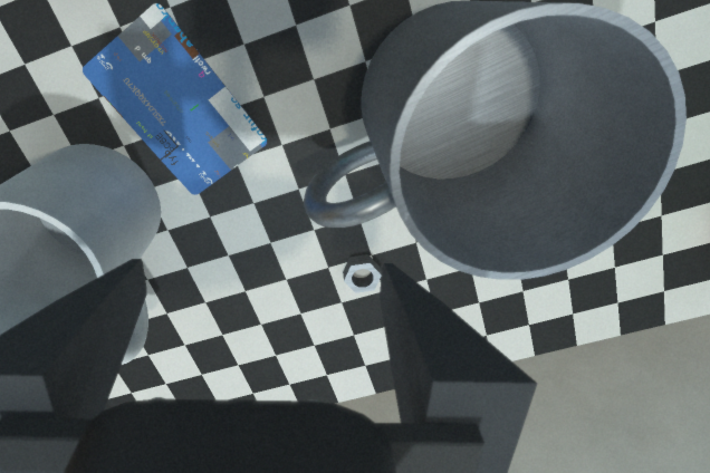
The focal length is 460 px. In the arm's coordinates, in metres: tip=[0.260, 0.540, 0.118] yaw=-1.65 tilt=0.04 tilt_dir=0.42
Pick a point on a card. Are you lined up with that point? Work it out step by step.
Card: at (174, 100)
Going straight down, the gripper lands at: (279, 186)
Error right in the image ≈ -0.054 m
Error up in the image ≈ 0.046 m
Image right, in the arm's axes = (cos(yaw), sin(yaw)) = (cos(-1.65), sin(-1.65)) = (-0.079, -0.997)
Image up, in the arm's axes = (-sin(yaw), cos(yaw)) = (0.997, -0.079)
Move = error right × image right + error up × image up = -0.054 × (-0.079, -0.997) + 0.046 × (0.997, -0.079) = (0.050, 0.050) m
Goal = tip + move = (0.260, 0.540) + (0.050, 0.050) = (0.310, 0.590) m
Length of the move = √(0.050² + 0.050²) = 0.071 m
Lined up (within 0.02 m)? 0.071 ≥ 0.02, so no
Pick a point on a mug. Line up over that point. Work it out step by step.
Mug: at (514, 134)
Going straight down, the gripper lands at: (279, 186)
Error right in the image ≈ 0.123 m
Error up in the image ≈ 0.034 m
Image right, in the arm's axes = (cos(yaw), sin(yaw)) = (cos(-1.65), sin(-1.65)) = (-0.079, -0.997)
Image up, in the arm's axes = (-sin(yaw), cos(yaw)) = (0.997, -0.079)
Move = error right × image right + error up × image up = 0.123 × (-0.079, -0.997) + 0.034 × (0.997, -0.079) = (0.024, -0.125) m
Goal = tip + move = (0.260, 0.540) + (0.024, -0.125) = (0.284, 0.415) m
Length of the move = √(0.024² + (-0.125)²) = 0.127 m
Already lined up (within 0.02 m)? 0.127 ≥ 0.02, so no
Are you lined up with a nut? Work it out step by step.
Nut: at (365, 281)
Going straight down, the gripper lands at: (279, 186)
Error right in the image ≈ 0.053 m
Error up in the image ≈ -0.058 m
Image right, in the arm's axes = (cos(yaw), sin(yaw)) = (cos(-1.65), sin(-1.65)) = (-0.079, -0.997)
Image up, in the arm's axes = (-sin(yaw), cos(yaw)) = (0.997, -0.079)
Move = error right × image right + error up × image up = 0.053 × (-0.079, -0.997) + (-0.058) × (0.997, -0.079) = (-0.062, -0.048) m
Goal = tip + move = (0.260, 0.540) + (-0.062, -0.048) = (0.198, 0.492) m
Length of the move = √((-0.062)² + (-0.048)²) = 0.078 m
Lined up (within 0.02 m)? 0.078 ≥ 0.02, so no
